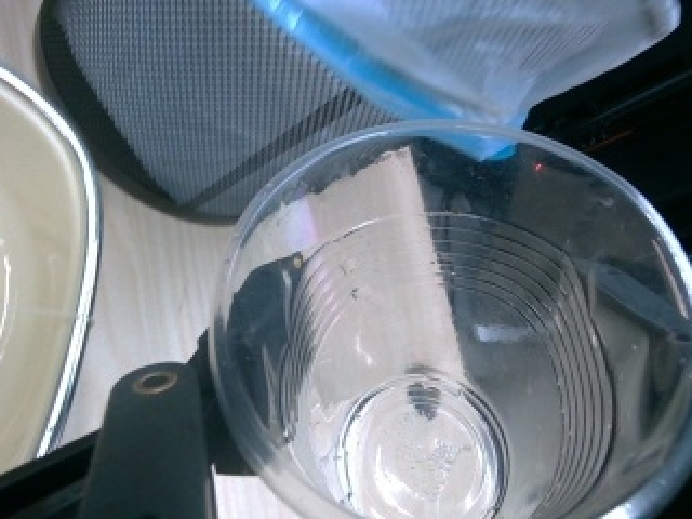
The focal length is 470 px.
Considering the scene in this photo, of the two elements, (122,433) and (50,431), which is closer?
(122,433)

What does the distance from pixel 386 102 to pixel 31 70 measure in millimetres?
210

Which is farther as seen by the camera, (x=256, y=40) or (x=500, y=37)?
(x=256, y=40)

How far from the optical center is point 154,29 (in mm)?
208

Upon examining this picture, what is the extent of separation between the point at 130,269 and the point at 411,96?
18.7cm

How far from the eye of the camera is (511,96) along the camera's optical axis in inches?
7.52

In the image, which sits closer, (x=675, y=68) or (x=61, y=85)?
(x=61, y=85)

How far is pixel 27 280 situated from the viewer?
13.7cm

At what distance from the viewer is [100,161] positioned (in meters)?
0.28

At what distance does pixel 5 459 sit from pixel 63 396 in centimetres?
1.7

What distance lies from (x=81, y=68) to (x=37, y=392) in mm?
195

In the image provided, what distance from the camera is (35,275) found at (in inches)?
5.37

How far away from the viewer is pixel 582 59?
178 millimetres

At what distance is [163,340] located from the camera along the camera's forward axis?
0.28 meters

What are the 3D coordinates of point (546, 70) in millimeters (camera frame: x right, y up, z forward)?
(81, 77, 183)

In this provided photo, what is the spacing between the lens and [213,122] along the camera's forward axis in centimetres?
22.9

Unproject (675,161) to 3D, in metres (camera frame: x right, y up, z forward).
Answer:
(1.172, 0.350, 1.555)
